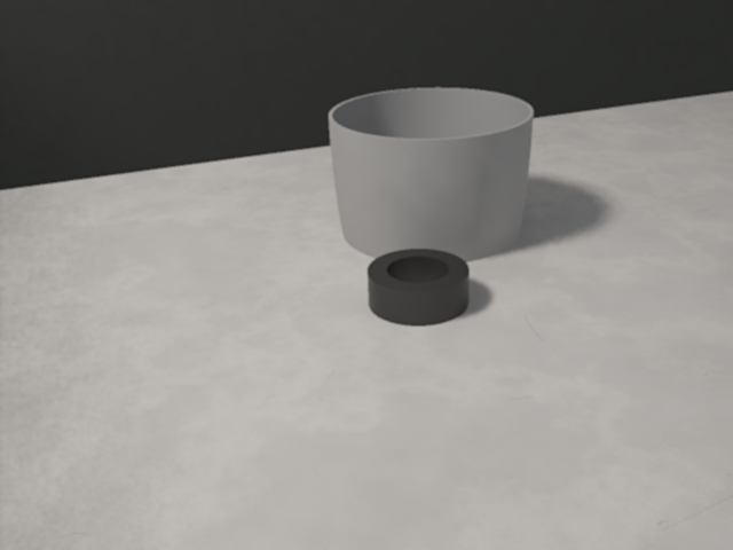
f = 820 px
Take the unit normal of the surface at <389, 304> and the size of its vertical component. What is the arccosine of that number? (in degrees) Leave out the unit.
90

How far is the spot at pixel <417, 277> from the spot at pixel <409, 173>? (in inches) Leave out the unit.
2.2

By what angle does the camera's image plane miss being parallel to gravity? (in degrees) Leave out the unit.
26

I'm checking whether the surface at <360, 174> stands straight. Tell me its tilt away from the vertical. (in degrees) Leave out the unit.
2

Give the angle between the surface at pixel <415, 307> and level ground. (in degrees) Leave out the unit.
90

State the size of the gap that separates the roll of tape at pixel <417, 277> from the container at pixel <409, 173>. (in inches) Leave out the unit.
0.7

